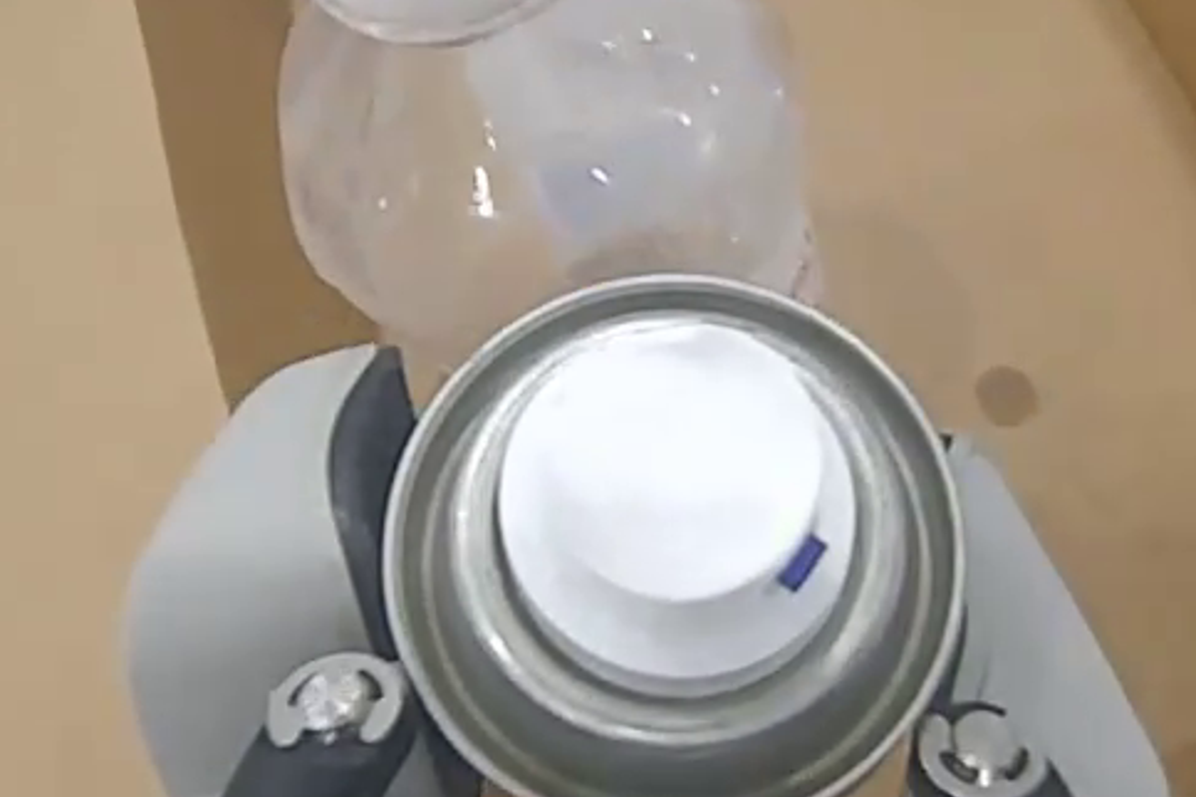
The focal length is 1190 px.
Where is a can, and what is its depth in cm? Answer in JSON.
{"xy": [674, 543], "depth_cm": 9.1}
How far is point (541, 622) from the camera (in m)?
0.10
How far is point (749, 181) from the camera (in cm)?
14.1
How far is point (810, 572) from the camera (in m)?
0.10
